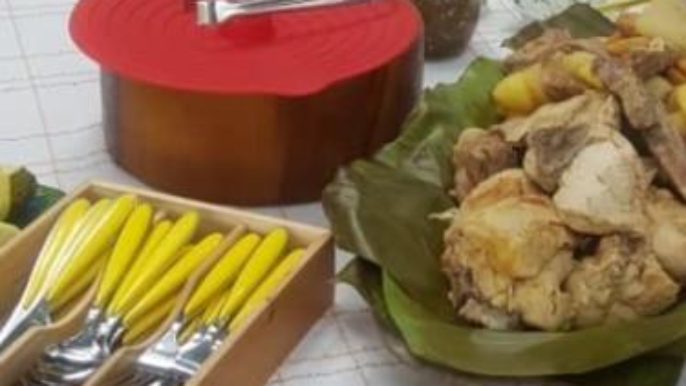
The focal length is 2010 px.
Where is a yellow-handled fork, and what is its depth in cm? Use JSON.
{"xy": [121, 300], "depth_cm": 120.8}
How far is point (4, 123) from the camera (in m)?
1.51
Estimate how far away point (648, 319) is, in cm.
116.0
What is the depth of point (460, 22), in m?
1.63
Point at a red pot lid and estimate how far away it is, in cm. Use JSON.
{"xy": [244, 44], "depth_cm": 145.8}
